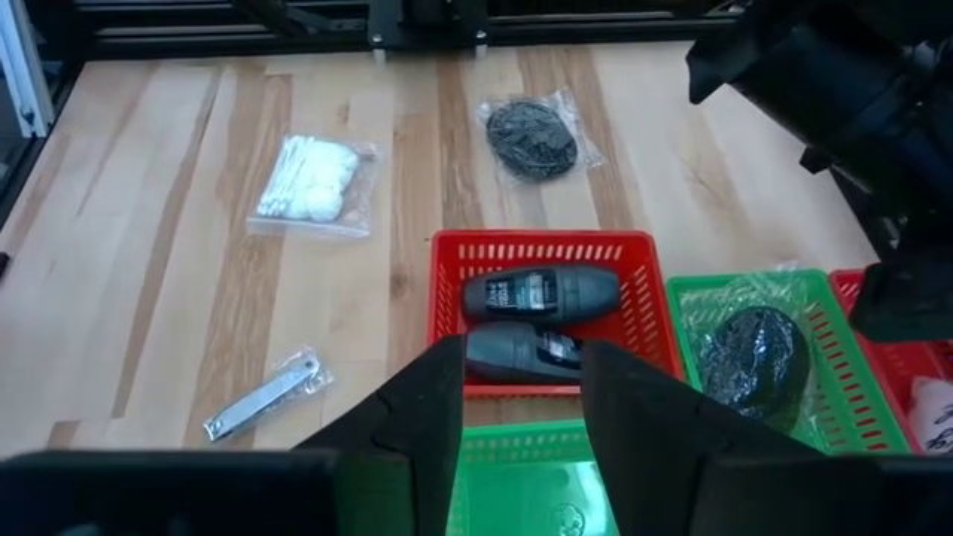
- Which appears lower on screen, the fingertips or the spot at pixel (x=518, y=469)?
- The spot at pixel (x=518, y=469).
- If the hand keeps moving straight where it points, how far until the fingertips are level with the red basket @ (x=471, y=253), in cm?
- 23.4 cm.
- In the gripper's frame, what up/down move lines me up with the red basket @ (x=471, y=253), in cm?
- Down by 5.6 cm.
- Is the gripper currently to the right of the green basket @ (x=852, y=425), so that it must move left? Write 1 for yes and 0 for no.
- 0
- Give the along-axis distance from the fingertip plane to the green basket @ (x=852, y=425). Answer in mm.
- 150 mm.
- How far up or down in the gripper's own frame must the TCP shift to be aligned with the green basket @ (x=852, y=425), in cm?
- Down by 13.9 cm.
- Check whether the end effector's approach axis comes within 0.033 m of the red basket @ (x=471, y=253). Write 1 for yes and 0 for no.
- 0
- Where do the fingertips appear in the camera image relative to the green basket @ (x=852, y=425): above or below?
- Above.
